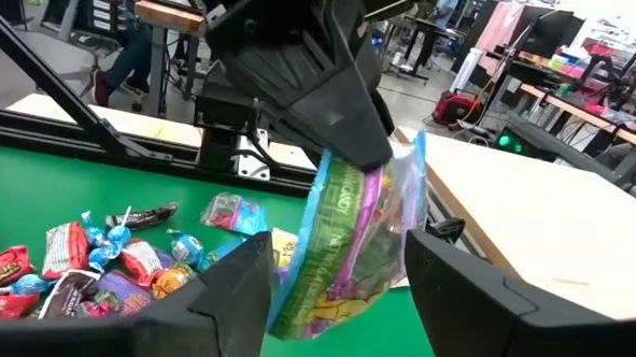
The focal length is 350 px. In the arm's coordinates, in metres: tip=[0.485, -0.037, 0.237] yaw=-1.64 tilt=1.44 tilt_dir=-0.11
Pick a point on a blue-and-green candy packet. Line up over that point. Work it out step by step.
Blue-and-green candy packet: pixel (349, 239)
Spot straight below the gripper: (336, 252)
Error right in the picture ~ 0.003 m
Error up in the picture ~ 0.000 m
Picture right, in the arm's axes = (cos(yaw), sin(yaw)) = (cos(-1.64), sin(-1.64)) = (-0.069, -0.998)
Picture up, in the arm's axes = (-sin(yaw), cos(yaw)) = (0.998, -0.069)
Move = error right * picture right + error up * picture up = 0.003 * (-0.069, -0.998) + 0.000 * (0.998, -0.069) = (0.000, -0.003) m
New position = tip + move = (0.485, -0.037) + (0.000, -0.003) = (0.485, -0.040) m
Length of the move = sqrt(0.000**2 + (-0.003)**2) = 0.003 m
Lined up to begin with (within 0.02 m)? 0.003 < 0.02, so yes
